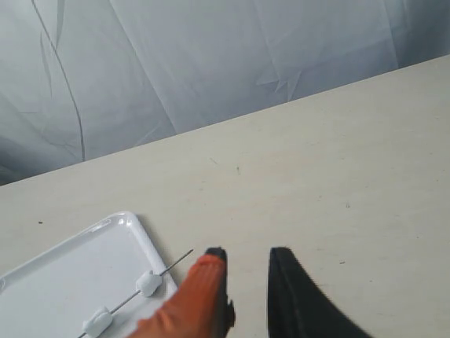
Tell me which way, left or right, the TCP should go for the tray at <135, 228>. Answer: Left.
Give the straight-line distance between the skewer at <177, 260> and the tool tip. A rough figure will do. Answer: 32cm.
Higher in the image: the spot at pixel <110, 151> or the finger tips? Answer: The spot at pixel <110, 151>.
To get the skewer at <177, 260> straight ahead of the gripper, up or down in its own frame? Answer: Down.
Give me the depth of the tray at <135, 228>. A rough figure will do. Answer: 48cm.
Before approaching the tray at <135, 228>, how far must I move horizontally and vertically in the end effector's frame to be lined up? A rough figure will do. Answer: Left 14cm, then down 16cm.
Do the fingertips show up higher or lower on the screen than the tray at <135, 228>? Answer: Lower.
